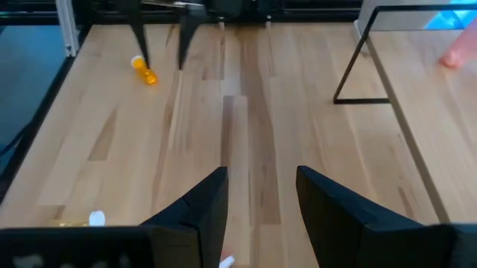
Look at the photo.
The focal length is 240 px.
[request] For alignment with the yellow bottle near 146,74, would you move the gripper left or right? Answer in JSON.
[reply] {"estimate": "left"}
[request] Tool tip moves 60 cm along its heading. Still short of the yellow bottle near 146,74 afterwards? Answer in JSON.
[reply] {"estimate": false}
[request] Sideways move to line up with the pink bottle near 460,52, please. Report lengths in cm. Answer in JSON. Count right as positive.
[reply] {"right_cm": 23.5}
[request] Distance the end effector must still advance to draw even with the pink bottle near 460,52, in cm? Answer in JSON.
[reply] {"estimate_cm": 19.0}
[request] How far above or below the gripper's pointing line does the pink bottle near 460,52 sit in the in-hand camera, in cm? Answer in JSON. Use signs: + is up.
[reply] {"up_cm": 4.7}
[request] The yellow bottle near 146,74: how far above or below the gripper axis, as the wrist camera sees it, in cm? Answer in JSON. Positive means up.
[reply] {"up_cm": 0.2}
